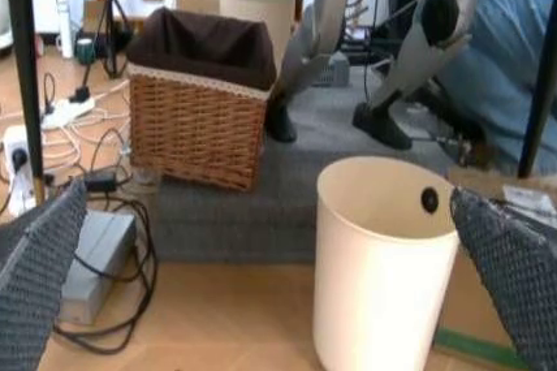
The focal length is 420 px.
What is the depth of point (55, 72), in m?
2.194
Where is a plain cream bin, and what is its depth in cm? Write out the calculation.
Location: (383, 270)
Endpoints: (314, 276), (448, 280)
Size in pixels = √((448 − 314)² + (280 − 276)²) = 134 px
True size ≈ 20.0 cm
Depth = focal length × true size / size in pixels = 420 × 20.0 / 134 = 62.7 cm
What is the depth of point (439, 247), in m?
0.580
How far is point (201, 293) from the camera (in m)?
0.907
